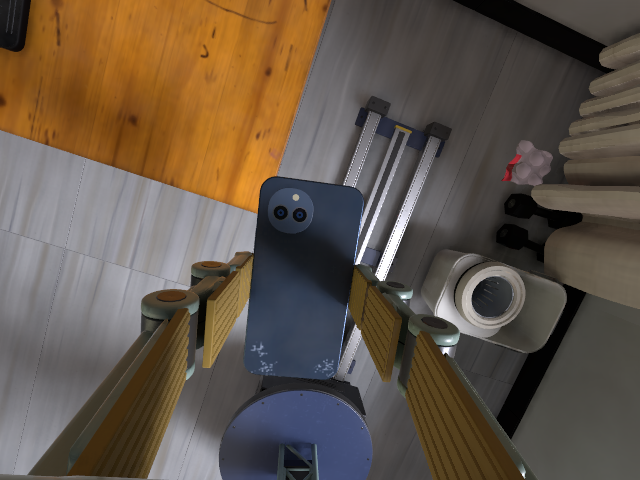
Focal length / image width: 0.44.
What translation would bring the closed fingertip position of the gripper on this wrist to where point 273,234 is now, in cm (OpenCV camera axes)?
(-2.0, -3.7, 0.9)

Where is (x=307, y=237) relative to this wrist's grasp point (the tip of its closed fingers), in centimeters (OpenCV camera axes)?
(0.3, -3.5, 1.1)

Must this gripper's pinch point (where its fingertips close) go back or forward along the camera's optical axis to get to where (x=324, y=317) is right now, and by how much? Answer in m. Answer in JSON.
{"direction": "forward", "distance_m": 0.022}

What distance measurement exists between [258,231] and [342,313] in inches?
3.37

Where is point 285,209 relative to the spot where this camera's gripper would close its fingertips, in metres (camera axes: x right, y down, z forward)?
(-0.012, -0.054, 0.005)

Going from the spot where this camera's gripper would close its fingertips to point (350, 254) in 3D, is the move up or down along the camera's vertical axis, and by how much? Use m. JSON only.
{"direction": "up", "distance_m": 0.023}

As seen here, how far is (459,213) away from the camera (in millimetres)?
1110

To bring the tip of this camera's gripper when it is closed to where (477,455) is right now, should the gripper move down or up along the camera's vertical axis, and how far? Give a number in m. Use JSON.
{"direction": "down", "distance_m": 0.017}

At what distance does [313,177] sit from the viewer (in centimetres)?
104.9

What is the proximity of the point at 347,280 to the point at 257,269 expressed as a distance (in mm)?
65

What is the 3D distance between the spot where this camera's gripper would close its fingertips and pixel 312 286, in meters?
0.018

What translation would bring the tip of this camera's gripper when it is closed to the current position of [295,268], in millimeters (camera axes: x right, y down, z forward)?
(-6, -13, 14)

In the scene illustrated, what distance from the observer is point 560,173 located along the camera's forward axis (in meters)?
1.109

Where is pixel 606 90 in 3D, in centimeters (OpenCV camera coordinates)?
(89.0, -46.5, 92.2)

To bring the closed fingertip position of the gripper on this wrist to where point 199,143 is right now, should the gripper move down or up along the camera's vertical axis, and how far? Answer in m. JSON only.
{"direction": "up", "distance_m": 0.152}

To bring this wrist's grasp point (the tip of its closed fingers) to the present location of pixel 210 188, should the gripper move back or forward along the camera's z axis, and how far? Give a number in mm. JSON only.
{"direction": "forward", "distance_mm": 178}

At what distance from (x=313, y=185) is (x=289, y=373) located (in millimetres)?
141

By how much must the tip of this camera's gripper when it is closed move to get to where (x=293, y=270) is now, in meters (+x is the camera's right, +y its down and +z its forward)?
(-0.007, -0.012, 0.014)

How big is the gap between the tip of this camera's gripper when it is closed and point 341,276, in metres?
0.033

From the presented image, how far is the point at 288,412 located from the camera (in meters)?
0.915
